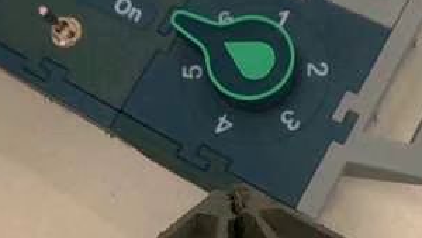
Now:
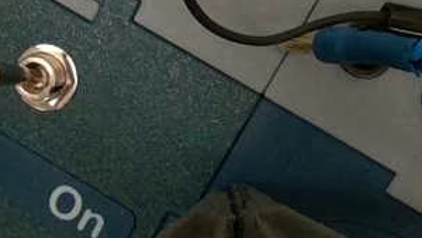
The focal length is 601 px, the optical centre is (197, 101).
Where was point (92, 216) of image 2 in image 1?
[135, 10]
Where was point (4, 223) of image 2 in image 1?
[91, 17]
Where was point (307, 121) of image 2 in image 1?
out of view
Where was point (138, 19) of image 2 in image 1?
out of view
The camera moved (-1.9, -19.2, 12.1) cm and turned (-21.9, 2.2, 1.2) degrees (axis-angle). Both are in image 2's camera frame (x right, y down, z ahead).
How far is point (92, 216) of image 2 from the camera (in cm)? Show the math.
Match in image 1: (135, 10)
Lens distortion: small
With the camera's turn undone = (135, 10) rotated by (21.9, -2.2, -1.2) degrees = (95, -253)
Shift in y = -253 − 216 = -469 px
Pixels from centre = -253 − 101 = -354 px
Depth = (focal length × move down − pixels from centre × move ahead) ÷ shift = (601 × (-19.2) − (-354) × 12.1) ÷ (-469) = (-11539.2 − (-4283.4)) ÷ (-469) = -7255.8 ÷ (-469) = 15.5 cm
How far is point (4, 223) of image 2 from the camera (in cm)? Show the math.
Match in image 1: (91, 17)
Lens distortion: small
With the camera's turn undone = (91, 17) rotated by (21.9, -2.2, -1.2) degrees = (45, -243)
Shift in y = -243 − 223 = -466 px
Pixels from centre = -243 − 101 = -344 px
Depth = (focal length × move down − pixels from centre × move ahead) ÷ shift = (601 × (-19.2) − (-344) × 12.1) ÷ (-466) = (-11539.2 − (-4162.4)) ÷ (-466) = -7376.8 ÷ (-466) = 15.8 cm
